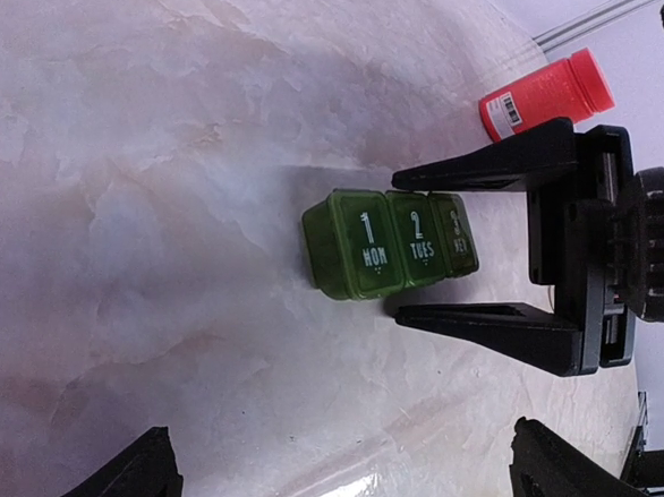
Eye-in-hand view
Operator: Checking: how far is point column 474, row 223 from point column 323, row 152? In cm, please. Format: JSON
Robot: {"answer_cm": 12.3}
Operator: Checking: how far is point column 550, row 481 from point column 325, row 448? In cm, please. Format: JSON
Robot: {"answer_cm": 9.0}
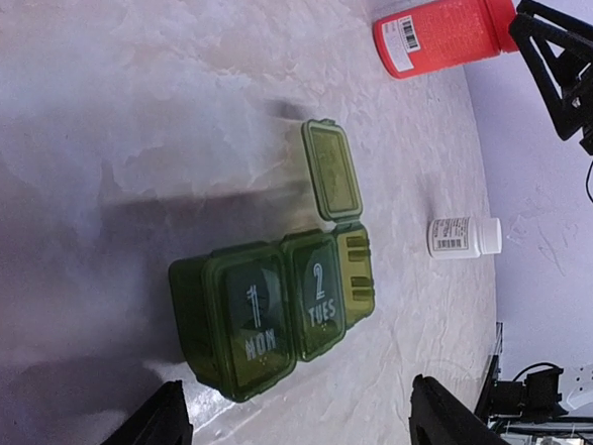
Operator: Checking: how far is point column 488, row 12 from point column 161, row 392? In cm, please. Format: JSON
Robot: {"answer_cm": 26.6}
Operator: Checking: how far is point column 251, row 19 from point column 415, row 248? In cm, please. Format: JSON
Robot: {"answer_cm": 19.5}
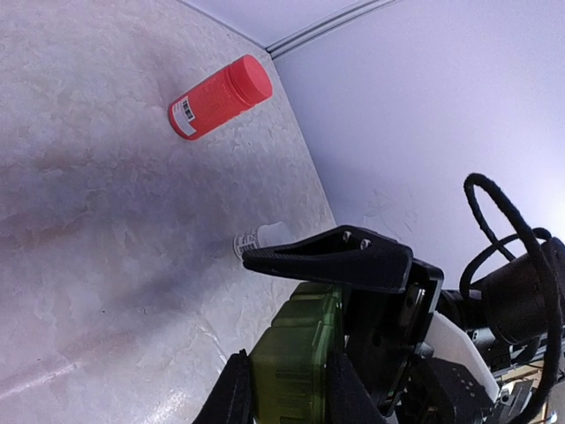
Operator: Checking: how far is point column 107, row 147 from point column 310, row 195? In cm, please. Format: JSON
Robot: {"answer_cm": 44.2}
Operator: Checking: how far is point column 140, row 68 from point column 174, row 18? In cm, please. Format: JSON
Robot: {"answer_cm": 15.1}
